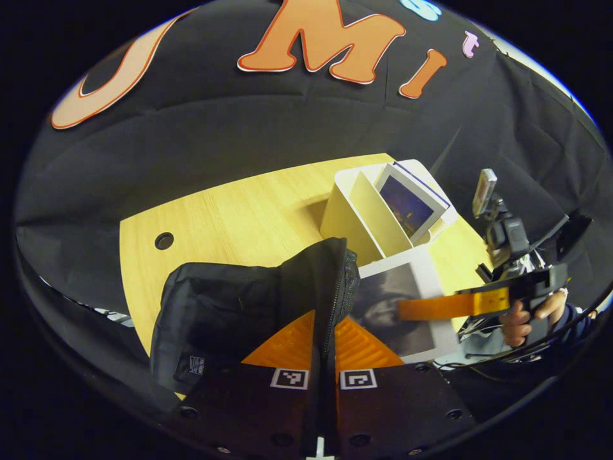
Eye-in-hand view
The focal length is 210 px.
Question: distance from camera to the black schoolbag at (218,306)?
Answer: 33.3 centimeters

Question: distance from camera to the white bookshelf at (352,220)?
Answer: 41.0 centimeters

Question: distance from camera to the wooden table at (230,211)?
Answer: 54.8 centimeters

Question: distance from camera to the blue-covered book at (412,204)?
Answer: 38.7 centimeters

